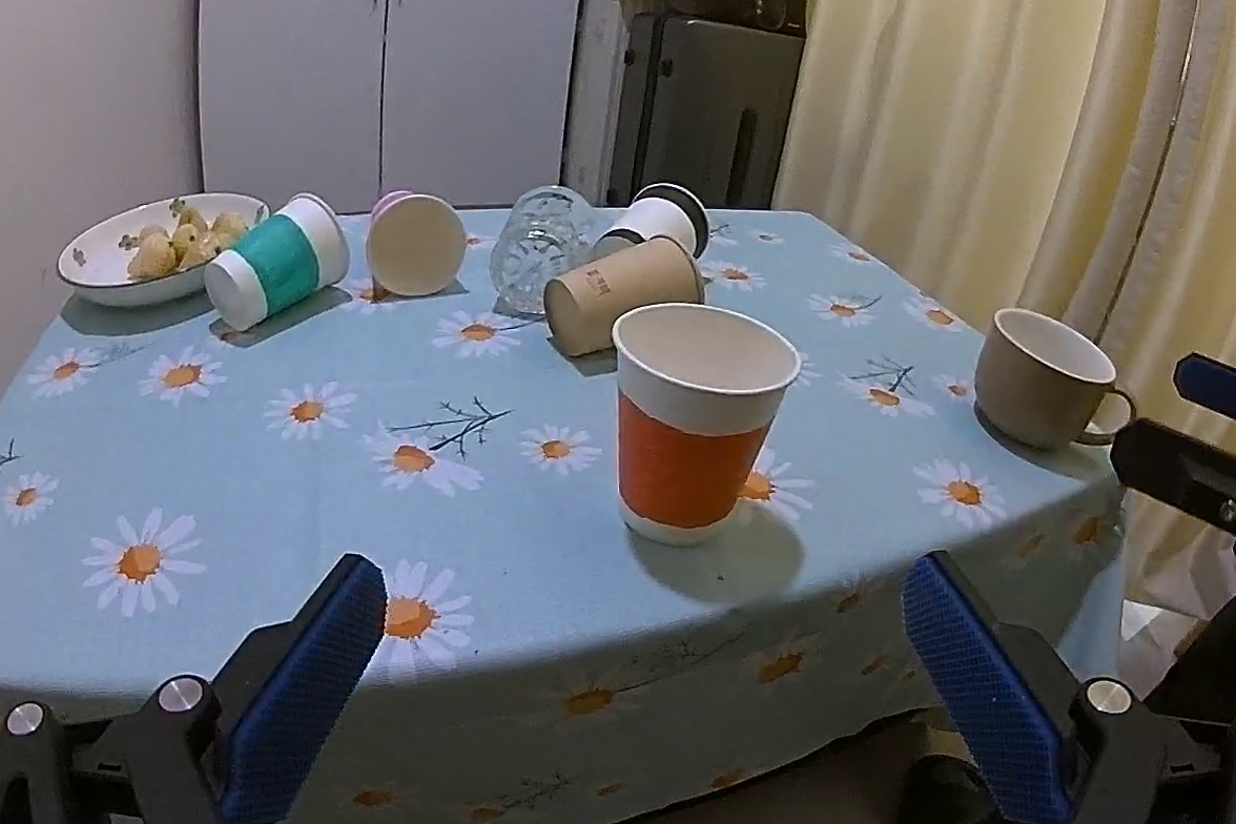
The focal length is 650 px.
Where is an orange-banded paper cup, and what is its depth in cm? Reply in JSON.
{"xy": [706, 414], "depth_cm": 24.3}
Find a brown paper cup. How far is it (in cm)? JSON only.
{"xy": [654, 272], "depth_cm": 41.0}
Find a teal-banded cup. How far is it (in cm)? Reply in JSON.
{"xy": [297, 253], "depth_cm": 39.0}
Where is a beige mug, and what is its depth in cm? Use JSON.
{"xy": [1039, 386], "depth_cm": 36.4}
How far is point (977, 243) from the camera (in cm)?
107.2
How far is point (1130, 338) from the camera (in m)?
0.794
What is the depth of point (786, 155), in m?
1.369
